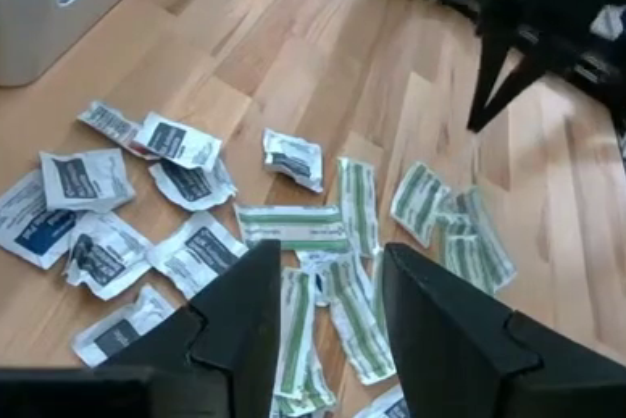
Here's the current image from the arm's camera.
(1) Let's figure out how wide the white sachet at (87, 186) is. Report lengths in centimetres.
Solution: About 5.0 centimetres, judging by the image.
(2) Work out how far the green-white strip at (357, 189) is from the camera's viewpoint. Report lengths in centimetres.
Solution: 42.4 centimetres or so.
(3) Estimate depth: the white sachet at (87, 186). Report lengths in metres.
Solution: Maybe 0.316 metres.
